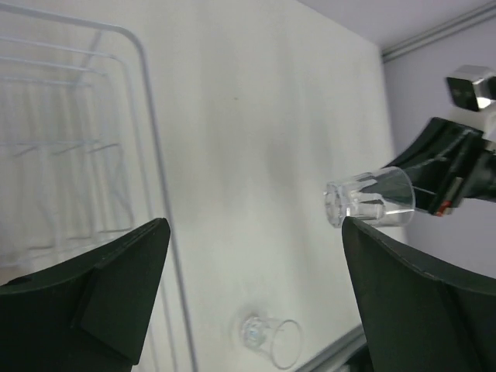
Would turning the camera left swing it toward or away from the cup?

away from

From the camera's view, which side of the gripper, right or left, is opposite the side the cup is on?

left

